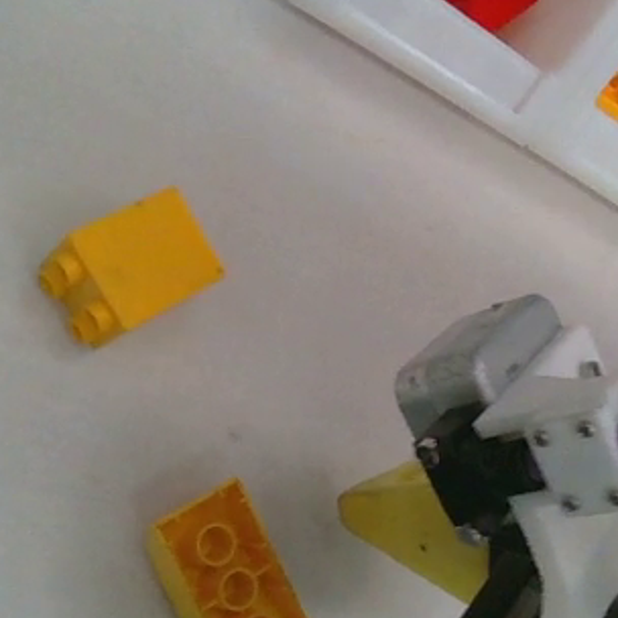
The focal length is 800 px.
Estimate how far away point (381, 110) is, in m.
0.332
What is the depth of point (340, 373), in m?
0.306
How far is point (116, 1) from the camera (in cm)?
27.0
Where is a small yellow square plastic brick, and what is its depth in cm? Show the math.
Position in the image: (125, 269)
Endpoints: (62, 302), (200, 228)
Span in pixels = sqrt((200 - 62)**2 + (302 - 228)**2) = 157 px
Actual span ~ 4.7 cm
Depth = focal length * actual span / span in pixels = 800 * 4.7 / 157 = 23.9 cm
